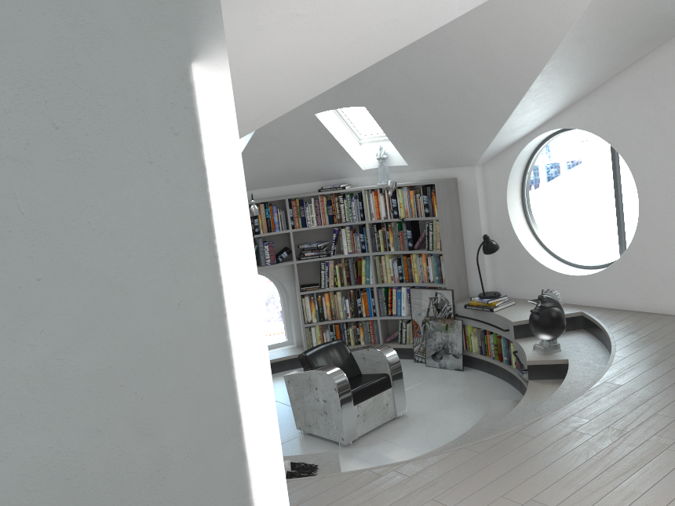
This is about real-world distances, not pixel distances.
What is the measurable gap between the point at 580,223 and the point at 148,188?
2534cm

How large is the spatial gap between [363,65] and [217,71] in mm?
1587

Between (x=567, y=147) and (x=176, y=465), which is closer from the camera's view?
(x=176, y=465)

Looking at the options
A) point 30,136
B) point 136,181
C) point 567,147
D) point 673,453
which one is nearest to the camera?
point 30,136

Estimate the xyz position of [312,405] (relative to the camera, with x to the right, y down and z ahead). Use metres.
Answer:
(-0.22, 1.34, 6.23)

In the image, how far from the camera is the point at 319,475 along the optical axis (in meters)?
4.04

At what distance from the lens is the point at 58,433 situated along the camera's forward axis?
2.29 meters

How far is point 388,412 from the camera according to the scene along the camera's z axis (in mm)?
6378

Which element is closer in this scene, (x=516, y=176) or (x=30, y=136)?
(x=30, y=136)

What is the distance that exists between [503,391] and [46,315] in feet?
17.6

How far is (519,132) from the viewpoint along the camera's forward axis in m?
6.84

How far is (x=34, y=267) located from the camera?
2215 millimetres

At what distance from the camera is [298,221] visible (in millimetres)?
8284

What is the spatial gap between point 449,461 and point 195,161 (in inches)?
94.6

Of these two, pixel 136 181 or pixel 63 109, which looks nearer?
pixel 63 109

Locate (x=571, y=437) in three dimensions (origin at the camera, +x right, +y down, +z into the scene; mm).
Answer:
(1365, 1076, 4104)

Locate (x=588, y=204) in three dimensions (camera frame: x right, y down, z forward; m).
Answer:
(9.30, -1.81, 25.62)

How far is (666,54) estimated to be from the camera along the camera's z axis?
19.0ft

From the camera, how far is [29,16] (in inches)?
85.3

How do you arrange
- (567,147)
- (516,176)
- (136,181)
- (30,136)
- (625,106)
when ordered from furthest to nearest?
1. (567,147)
2. (516,176)
3. (625,106)
4. (136,181)
5. (30,136)

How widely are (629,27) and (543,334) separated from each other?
2620 millimetres

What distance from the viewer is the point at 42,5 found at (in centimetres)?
219

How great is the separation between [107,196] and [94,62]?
45cm
